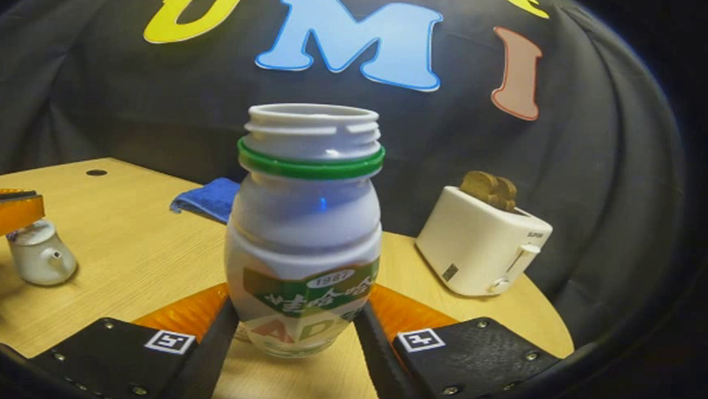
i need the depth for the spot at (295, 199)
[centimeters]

7.5 cm.

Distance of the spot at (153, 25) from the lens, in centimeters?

34.4 cm.

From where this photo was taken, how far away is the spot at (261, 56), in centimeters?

42.4 cm.

